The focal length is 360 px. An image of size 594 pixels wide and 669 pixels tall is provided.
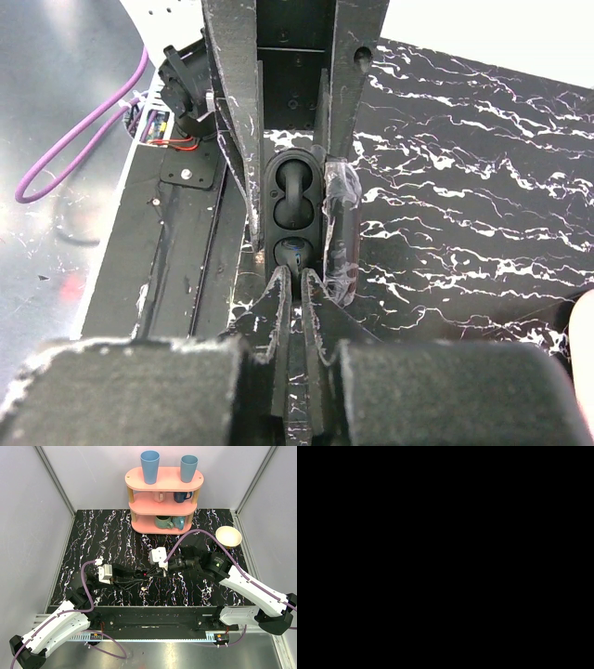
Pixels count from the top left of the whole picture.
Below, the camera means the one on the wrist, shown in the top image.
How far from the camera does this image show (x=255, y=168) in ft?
0.488

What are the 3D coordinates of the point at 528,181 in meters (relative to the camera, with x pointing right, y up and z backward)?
(0.381, 0.076, -0.602)

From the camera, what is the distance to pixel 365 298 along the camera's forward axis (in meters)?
0.486

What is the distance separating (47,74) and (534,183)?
77.0 centimetres

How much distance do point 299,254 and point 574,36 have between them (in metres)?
0.792

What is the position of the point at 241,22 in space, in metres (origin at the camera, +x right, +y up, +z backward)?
(-0.022, 0.076, -0.135)

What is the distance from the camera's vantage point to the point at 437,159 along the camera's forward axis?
0.583 m

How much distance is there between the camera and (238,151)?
166mm

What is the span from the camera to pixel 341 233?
144 millimetres

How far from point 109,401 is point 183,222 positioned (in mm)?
465

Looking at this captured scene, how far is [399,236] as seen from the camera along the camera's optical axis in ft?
1.723

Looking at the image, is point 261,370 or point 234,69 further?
point 234,69

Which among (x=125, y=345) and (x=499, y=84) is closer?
(x=125, y=345)

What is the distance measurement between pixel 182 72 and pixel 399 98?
37.5 centimetres

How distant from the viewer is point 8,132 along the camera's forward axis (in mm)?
474

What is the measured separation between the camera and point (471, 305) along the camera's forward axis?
509 mm

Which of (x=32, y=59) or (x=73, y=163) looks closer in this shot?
(x=73, y=163)
